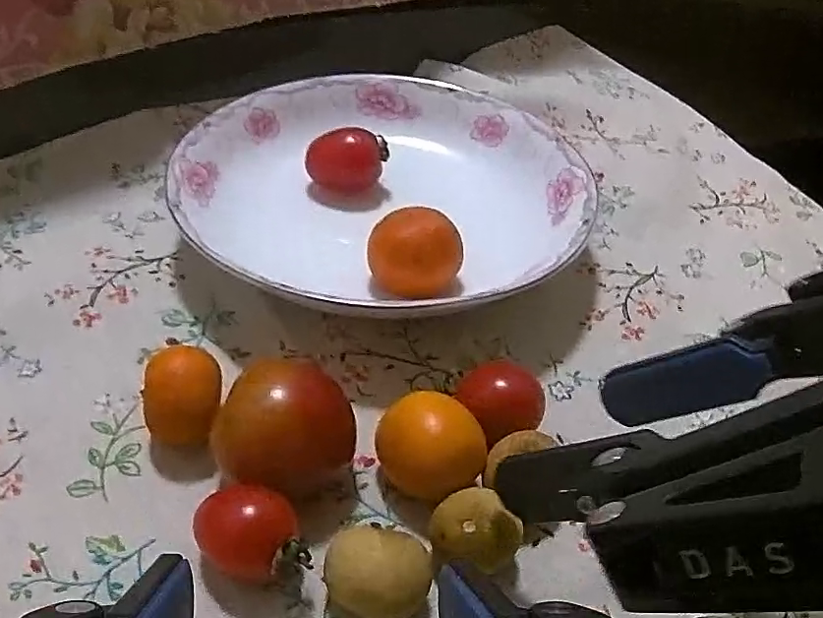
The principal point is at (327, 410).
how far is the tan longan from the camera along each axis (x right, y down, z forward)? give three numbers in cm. (1.6, 4.4, 18.9)
